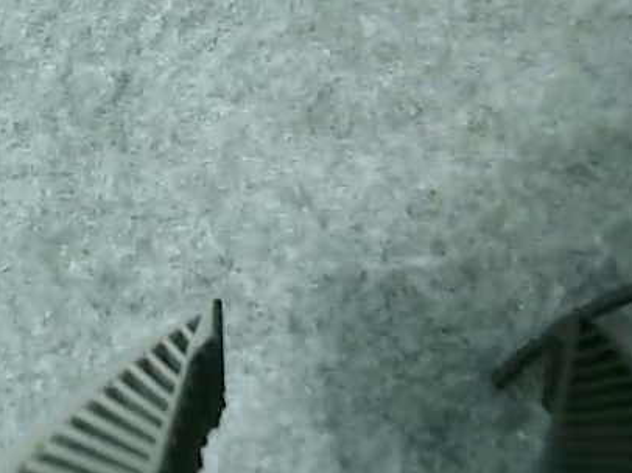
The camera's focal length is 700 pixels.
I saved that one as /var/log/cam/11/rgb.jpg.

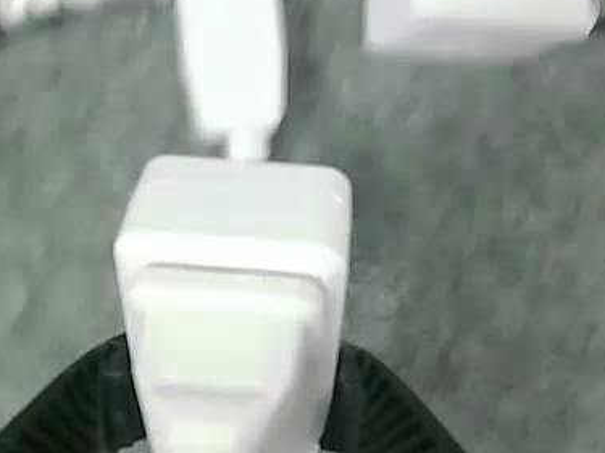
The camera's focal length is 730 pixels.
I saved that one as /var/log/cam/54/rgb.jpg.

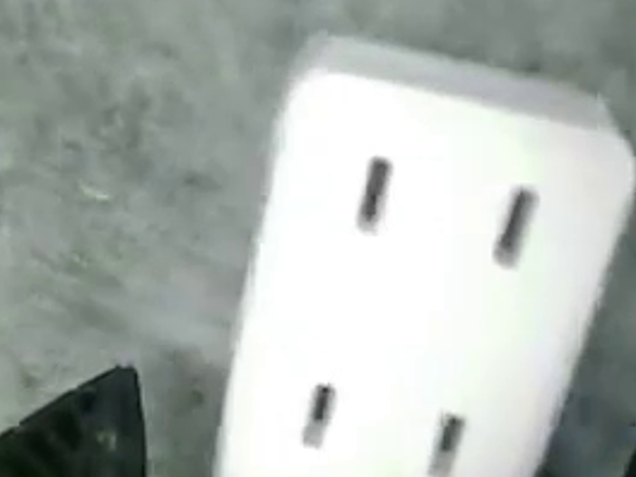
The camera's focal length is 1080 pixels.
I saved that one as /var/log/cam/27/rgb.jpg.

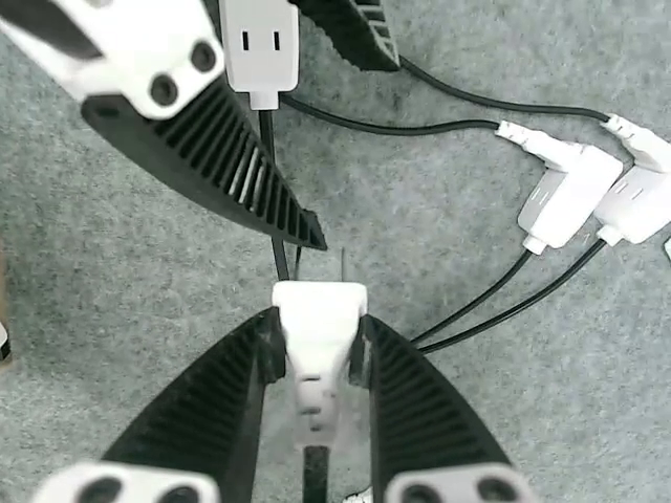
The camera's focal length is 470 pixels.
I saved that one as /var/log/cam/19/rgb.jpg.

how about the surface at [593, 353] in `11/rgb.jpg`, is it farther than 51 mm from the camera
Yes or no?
Yes.

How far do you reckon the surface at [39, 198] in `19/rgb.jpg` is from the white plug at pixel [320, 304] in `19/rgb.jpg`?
About 166 mm, straight-line.

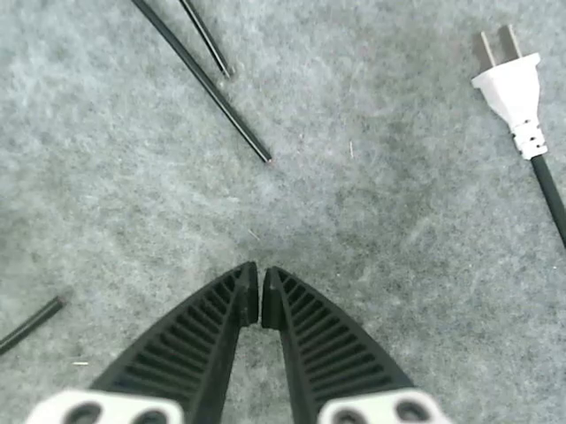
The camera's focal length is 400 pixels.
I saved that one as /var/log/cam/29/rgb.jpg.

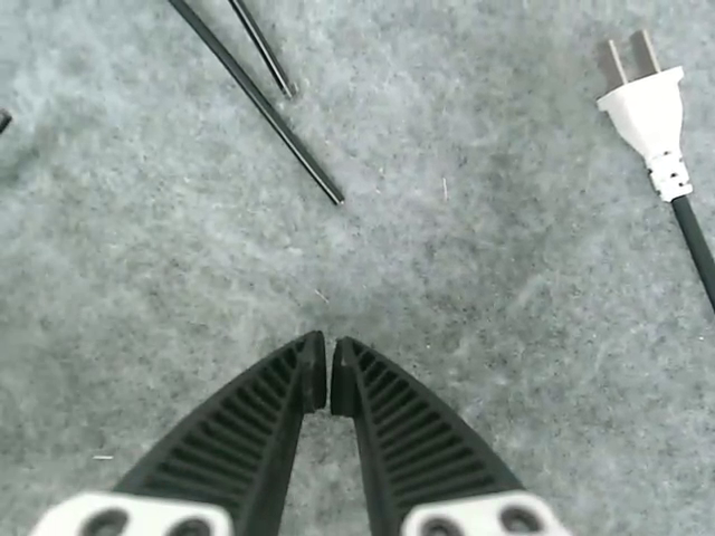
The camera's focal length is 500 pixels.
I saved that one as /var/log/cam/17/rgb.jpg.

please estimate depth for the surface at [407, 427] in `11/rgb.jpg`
About 151 mm from the camera.

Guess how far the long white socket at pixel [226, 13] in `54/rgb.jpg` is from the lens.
Depth: 151 mm.

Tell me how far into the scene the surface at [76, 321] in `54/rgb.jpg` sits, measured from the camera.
Close to 175 mm.

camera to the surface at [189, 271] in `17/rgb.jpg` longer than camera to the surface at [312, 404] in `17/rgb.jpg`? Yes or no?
Yes.

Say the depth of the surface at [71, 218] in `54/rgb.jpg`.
Close to 172 mm.

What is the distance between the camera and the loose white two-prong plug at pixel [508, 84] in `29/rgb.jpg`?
I'd estimate 147 mm.

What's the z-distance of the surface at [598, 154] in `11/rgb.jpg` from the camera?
The depth is 158 mm.

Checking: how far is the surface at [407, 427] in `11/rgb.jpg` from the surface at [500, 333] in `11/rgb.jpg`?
It comes to 28 mm.

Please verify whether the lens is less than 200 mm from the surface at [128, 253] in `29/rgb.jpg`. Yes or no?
Yes.

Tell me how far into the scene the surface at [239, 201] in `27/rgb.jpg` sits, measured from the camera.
Its depth is about 114 mm.

